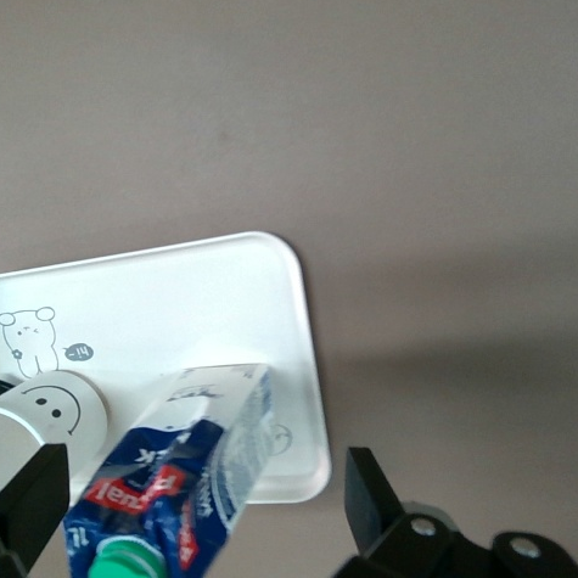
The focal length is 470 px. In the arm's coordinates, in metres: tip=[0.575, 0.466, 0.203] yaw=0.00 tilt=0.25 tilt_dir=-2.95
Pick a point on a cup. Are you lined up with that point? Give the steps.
Cup: pixel (54, 408)
Spot straight below the gripper: (290, 323)
Offset right in the image ≈ -0.174 m
Offset up in the image ≈ -0.062 m
Image right, in the arm's axes = (cos(yaw), sin(yaw)) = (cos(0.00), sin(0.00)) = (1.000, 0.000)
Image up, in the arm's axes = (-sin(yaw), cos(yaw)) = (0.000, 1.000)
Move = offset right × image right + offset up × image up = -0.174 × (1.000, 0.000) + (-0.062) × (0.000, 1.000) = (-0.174, -0.062) m
Goal = tip + move = (0.575, 0.466) + (-0.174, -0.062) = (0.401, 0.404) m
Length of the move = √((-0.174)² + (-0.062)²) = 0.185 m
Lined up (within 0.02 m)? 0.185 ≥ 0.02, so no
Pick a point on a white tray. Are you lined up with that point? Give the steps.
White tray: pixel (138, 316)
Spot straight below the gripper: (290, 323)
Offset right in the image ≈ -0.126 m
Offset up in the image ≈ -0.001 m
Image right, in the arm's axes = (cos(yaw), sin(yaw)) = (cos(0.00), sin(0.00)) = (1.000, 0.000)
Image up, in the arm's axes = (-sin(yaw), cos(yaw)) = (0.000, 1.000)
Move = offset right × image right + offset up × image up = -0.126 × (1.000, 0.000) + (-0.001) × (0.000, 1.000) = (-0.126, -0.001) m
Goal = tip + move = (0.575, 0.466) + (-0.126, -0.001) = (0.449, 0.465) m
Length of the move = √((-0.126)² + (-0.001)²) = 0.126 m
Lined up (within 0.02 m)? 0.126 ≥ 0.02, so no
